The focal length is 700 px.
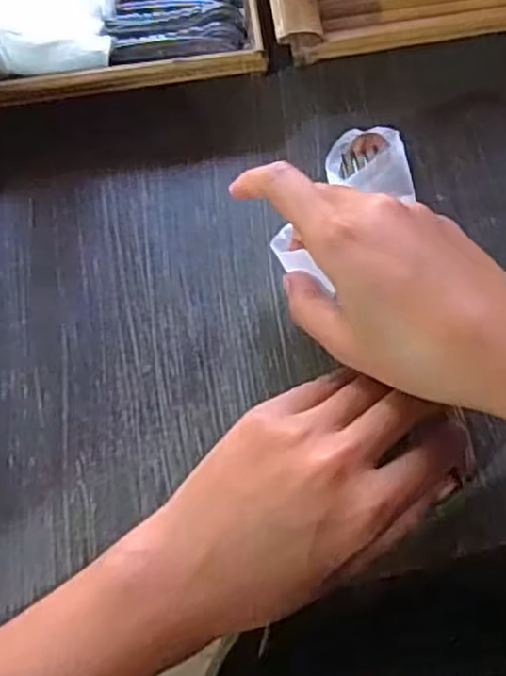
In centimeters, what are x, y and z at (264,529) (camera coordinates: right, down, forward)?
(0.6, 7.0, 28.7)

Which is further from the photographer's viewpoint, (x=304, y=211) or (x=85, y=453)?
(x=85, y=453)

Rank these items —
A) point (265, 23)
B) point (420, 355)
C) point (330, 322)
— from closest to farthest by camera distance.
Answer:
point (420, 355)
point (330, 322)
point (265, 23)

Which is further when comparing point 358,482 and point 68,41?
point 68,41

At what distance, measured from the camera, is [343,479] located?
27.9 cm

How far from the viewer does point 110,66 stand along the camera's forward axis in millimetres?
376

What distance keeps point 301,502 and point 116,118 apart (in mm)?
235

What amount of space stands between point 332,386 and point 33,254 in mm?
180

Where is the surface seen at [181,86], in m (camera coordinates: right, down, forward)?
(-0.042, -0.144, 0.393)

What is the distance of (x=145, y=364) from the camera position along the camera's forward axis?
371 mm

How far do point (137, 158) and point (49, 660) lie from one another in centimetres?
23.4

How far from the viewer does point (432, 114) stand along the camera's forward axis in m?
0.379

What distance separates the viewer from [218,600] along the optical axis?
0.954ft

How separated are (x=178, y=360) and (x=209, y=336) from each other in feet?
0.062

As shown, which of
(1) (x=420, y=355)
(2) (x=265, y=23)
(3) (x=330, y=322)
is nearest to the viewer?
(1) (x=420, y=355)

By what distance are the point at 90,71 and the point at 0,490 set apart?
0.212 metres

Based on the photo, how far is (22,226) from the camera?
1.287 feet

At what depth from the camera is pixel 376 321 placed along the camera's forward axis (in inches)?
10.96

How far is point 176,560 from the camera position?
294mm

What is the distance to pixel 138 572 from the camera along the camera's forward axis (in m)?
0.296

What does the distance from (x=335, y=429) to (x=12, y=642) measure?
137 millimetres

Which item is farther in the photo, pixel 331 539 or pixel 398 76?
pixel 398 76

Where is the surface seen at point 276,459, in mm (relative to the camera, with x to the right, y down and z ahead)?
(11, 46, 291)
